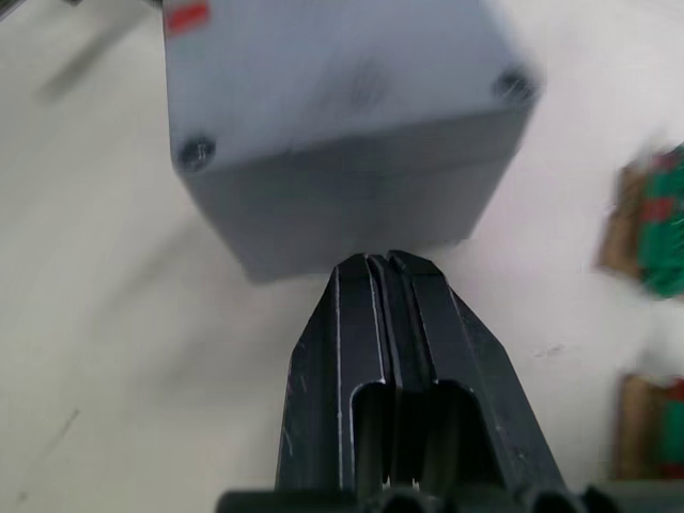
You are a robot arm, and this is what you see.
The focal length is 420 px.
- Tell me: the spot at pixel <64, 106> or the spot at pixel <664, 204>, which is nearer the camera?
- The spot at pixel <664, 204>.
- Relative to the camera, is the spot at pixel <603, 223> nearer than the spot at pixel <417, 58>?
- No.
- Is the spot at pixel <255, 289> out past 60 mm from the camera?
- Yes.
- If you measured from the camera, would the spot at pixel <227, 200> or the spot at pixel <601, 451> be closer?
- The spot at pixel <227, 200>.
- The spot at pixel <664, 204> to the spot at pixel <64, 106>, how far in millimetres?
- 206 mm.
